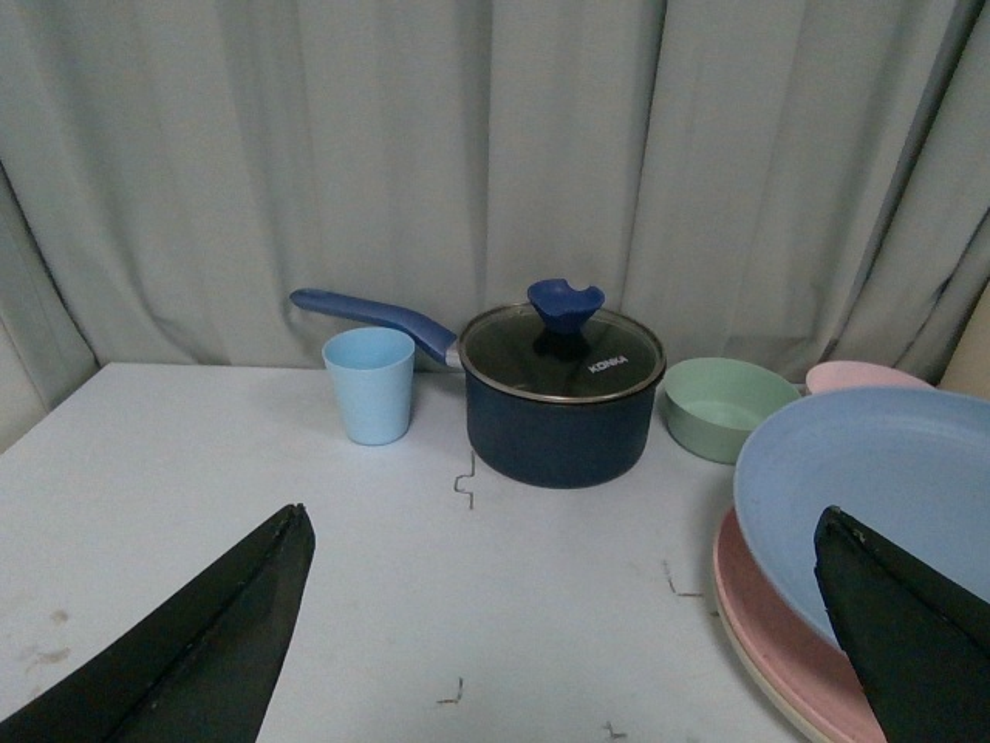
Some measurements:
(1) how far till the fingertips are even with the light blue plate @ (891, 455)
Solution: Roughly 27.8cm.
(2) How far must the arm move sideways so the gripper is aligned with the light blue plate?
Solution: Roughly 27.9cm to the right.
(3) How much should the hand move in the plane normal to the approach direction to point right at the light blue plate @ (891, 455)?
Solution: Move 27.9cm to the right and 19.9cm down.
